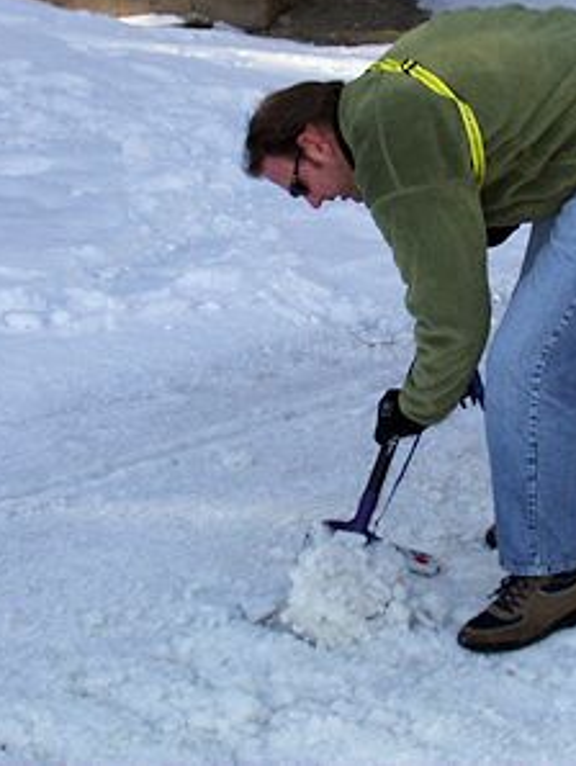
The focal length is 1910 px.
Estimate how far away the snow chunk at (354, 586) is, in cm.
425.4
